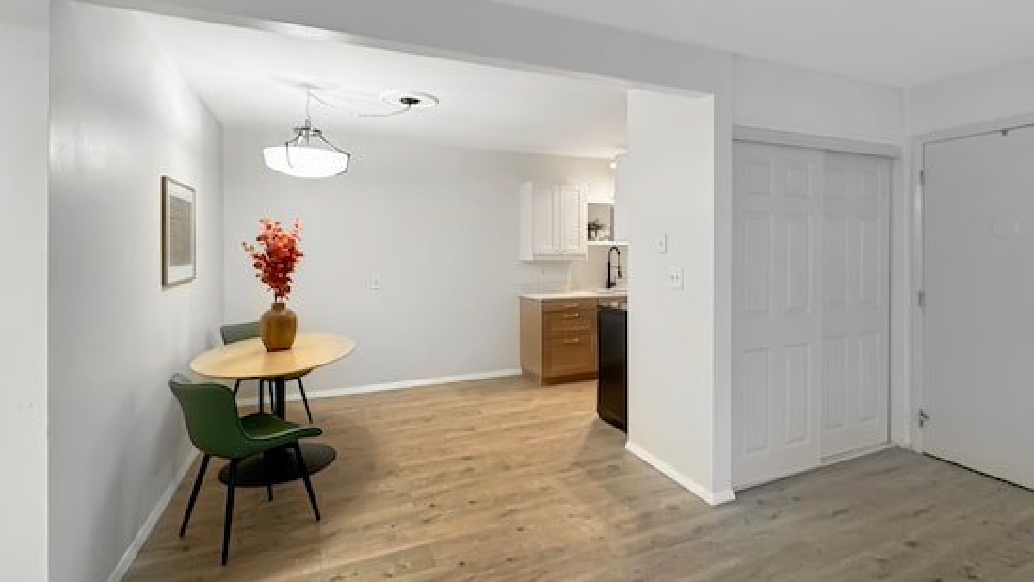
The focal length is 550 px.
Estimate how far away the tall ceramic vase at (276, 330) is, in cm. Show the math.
Endpoints: (278, 302), (278, 351)
Real size ≈ 29.9 cm
Apparent size = 351 - 302 = 49 px
Distance from the camera = focal length × real size / apparent size = 550 × 29.9 / 49 = 335.6 cm
